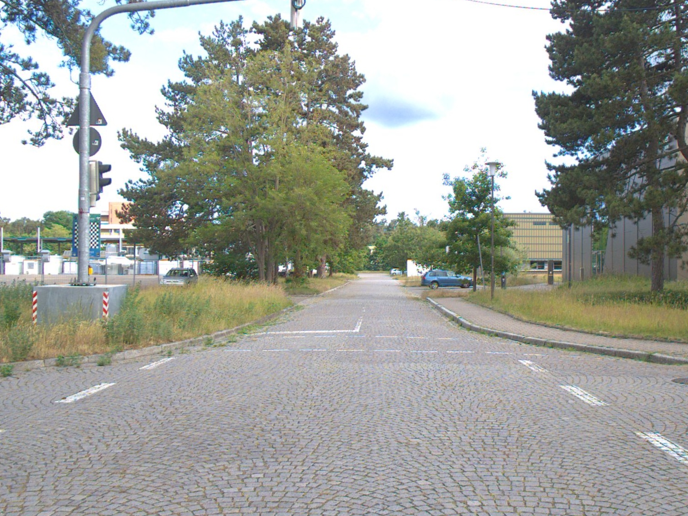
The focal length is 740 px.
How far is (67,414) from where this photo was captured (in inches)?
311

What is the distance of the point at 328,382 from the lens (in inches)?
392

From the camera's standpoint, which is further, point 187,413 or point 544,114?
point 544,114

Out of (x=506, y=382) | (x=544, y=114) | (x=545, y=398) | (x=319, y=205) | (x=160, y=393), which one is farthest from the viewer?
(x=319, y=205)

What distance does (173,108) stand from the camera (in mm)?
55692

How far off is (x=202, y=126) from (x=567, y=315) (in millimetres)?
32475

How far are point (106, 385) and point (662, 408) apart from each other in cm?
686

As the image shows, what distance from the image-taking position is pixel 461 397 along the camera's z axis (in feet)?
28.8

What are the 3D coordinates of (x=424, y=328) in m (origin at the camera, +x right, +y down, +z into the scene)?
(2.14, 1.76, 19.54)

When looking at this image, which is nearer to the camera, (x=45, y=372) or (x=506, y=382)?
(x=506, y=382)

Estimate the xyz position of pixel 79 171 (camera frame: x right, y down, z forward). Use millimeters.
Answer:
(-5223, -1633, 14916)

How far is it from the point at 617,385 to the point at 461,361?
10.1ft

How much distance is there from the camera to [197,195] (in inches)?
2007

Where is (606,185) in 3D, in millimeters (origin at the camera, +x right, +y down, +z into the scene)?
(10391, -2737, 28805)

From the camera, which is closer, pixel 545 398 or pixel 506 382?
pixel 545 398

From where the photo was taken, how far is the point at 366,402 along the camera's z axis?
27.5 feet

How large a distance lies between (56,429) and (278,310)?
20.0 m

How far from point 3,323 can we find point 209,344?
12.5ft

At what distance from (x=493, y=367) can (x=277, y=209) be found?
32.8m

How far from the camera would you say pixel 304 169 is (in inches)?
1725

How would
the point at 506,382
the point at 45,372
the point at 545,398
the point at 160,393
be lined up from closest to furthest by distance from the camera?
the point at 545,398 < the point at 160,393 < the point at 506,382 < the point at 45,372

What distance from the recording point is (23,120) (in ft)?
70.7

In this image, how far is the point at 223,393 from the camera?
29.9 ft
